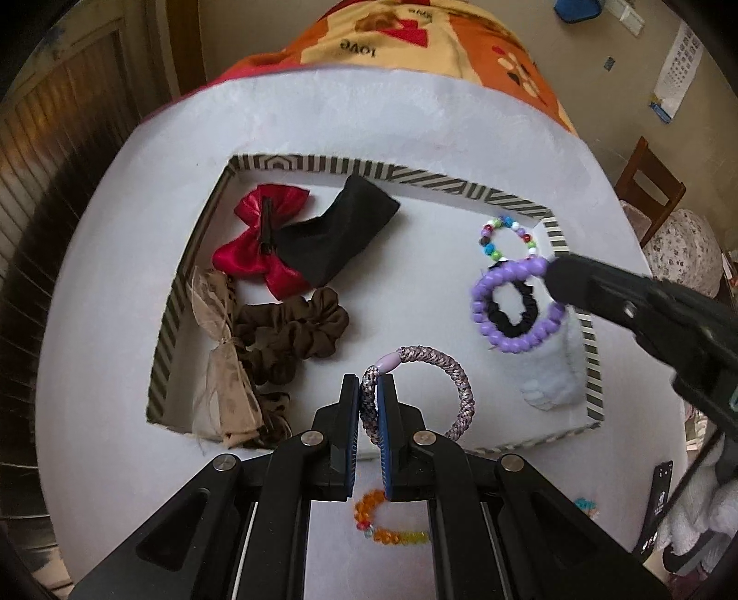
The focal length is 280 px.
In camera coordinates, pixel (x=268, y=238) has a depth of 190 mm.
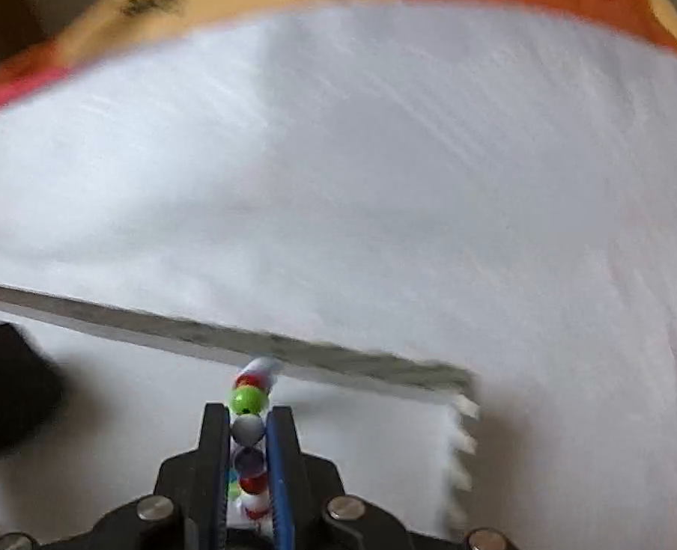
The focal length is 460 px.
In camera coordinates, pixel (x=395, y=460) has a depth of 175 mm.
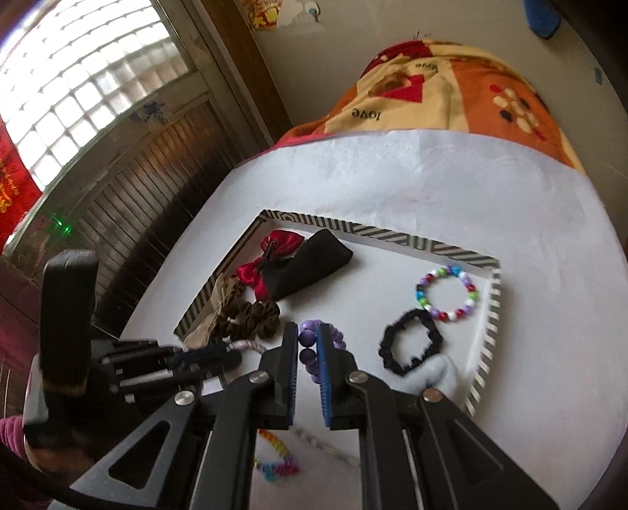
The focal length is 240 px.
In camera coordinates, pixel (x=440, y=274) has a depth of 239 mm.
